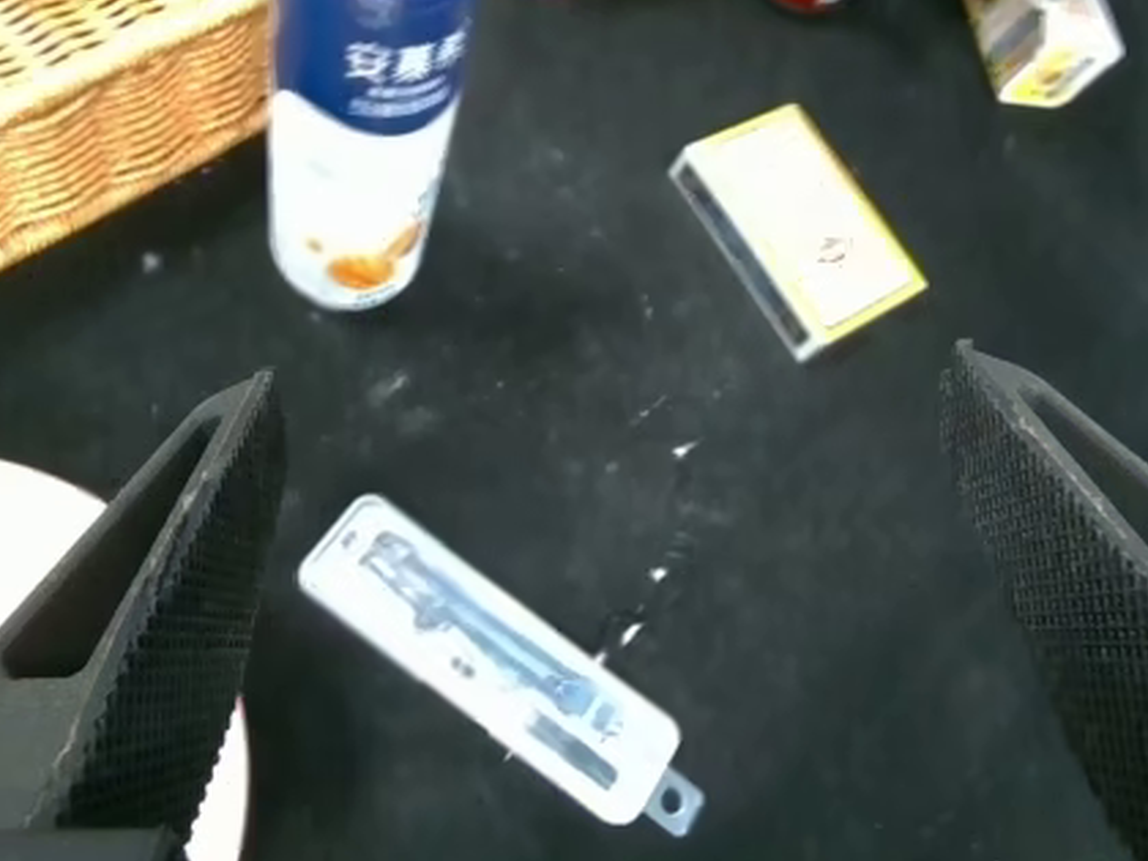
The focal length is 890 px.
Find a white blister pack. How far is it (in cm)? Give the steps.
Pixel: (444, 624)
Opposite edges: (325, 533), (696, 814)
Size in the image = sqrt((696 - 325)^2 + (814 - 533)^2) = 465 px
Physical size: about 14.5 cm
Depth = focal length * physical size / size in the image = 890 * 14.5 / 465 = 27.8 cm
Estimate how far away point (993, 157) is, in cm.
42.2
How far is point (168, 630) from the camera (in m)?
0.082
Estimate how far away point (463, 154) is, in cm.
34.4
